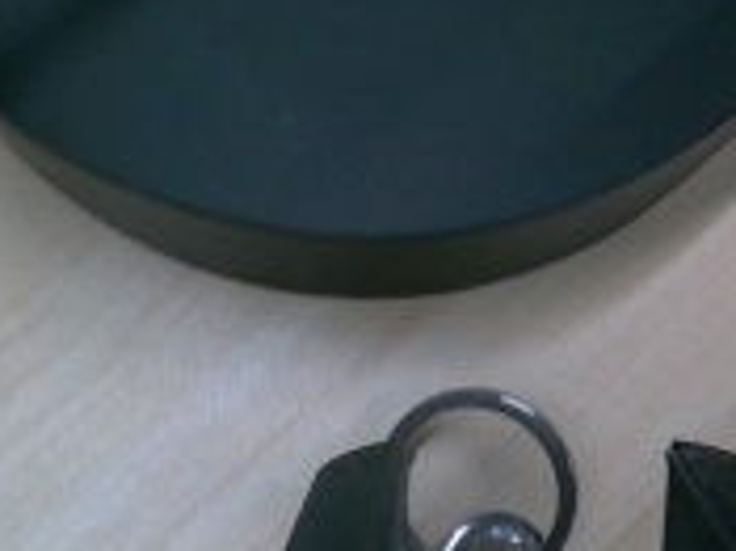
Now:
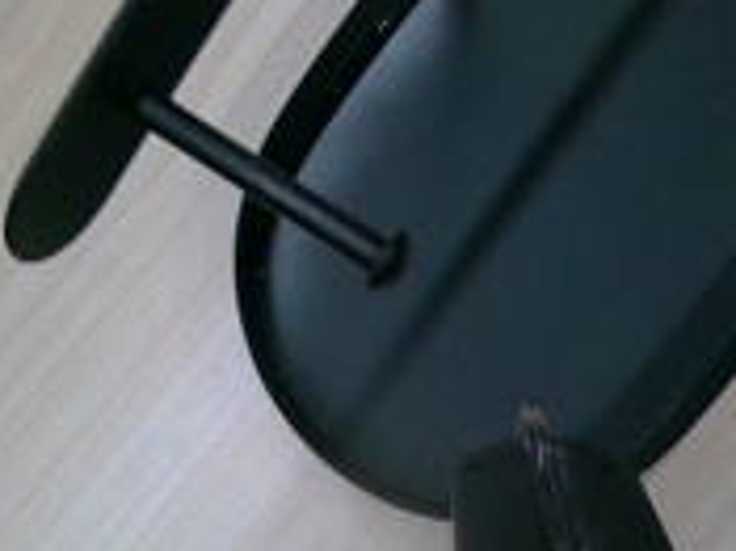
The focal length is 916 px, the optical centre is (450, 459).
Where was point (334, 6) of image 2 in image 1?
out of view
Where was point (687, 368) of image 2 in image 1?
[727, 99]
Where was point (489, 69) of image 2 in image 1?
out of view
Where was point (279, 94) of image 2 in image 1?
out of view
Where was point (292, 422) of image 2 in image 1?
out of view
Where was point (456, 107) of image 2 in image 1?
out of view
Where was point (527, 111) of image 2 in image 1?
out of view
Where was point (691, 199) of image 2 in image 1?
out of view
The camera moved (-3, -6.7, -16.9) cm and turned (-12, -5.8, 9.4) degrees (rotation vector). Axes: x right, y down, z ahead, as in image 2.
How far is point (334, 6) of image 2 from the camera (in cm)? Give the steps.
In image 1: out of view, so can't triangulate
Depth by eye ~ 28.8 cm
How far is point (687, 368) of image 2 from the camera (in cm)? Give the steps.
In image 1: (727, 99)
Lens distortion: small
With the camera's turn undone = (727, 99) rotated by (12, 5.8, -9.4) degrees = (782, -223)
Parallax in y = -223 - 368 = -591 px
Pixels from centre = -223 - 459 = -682 px
Depth = (focal length * move down - pixels from centre * move ahead) / parallax = (916 * (-6.7) - (-682) * (-16.9)) / (-591) = (-6137.2 - 11525.8) / (-591) = -17663 / (-591) = 29.9 cm
